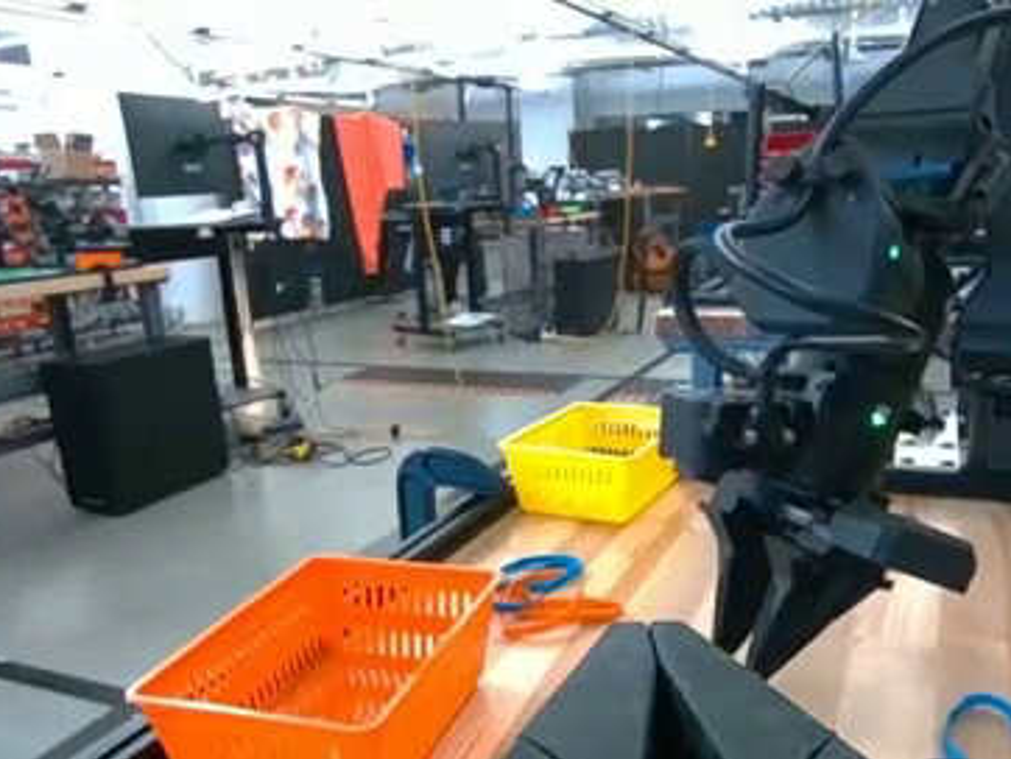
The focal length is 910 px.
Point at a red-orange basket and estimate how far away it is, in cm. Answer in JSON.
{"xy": [277, 726], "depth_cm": 35.3}
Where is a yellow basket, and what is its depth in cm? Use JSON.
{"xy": [587, 464], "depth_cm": 66.9}
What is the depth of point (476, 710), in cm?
44.7
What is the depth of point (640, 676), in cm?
8.8
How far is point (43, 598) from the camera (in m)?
2.69
